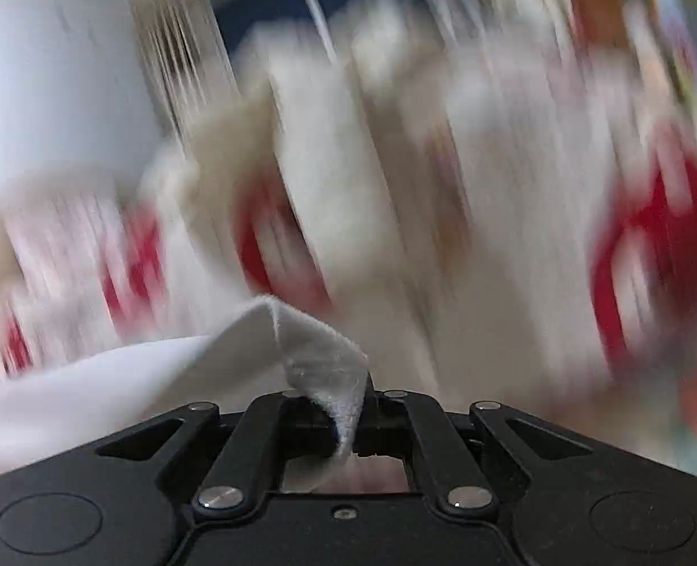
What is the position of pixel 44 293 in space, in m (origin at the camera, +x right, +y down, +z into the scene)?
(-0.692, 0.026, 0.775)

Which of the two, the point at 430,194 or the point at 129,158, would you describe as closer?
the point at 430,194

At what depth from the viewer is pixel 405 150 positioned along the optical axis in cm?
47.5

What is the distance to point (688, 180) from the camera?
1.088 feet

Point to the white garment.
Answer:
(85, 387)

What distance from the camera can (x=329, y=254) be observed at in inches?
16.25

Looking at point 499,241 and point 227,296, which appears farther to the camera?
point 227,296

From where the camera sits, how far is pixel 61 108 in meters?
1.674

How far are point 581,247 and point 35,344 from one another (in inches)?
43.69

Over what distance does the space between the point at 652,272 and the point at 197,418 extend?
47.2 cm

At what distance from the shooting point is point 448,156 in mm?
464

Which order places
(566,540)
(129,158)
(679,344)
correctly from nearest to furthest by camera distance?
(566,540), (679,344), (129,158)

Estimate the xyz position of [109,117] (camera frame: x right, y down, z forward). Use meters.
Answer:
(-1.354, -0.937, 1.969)

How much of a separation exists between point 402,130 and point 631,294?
0.327 m

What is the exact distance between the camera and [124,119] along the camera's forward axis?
81.19 inches

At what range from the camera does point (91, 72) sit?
6.220 feet

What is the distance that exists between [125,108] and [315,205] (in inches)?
91.57

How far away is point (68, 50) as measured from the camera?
1750mm
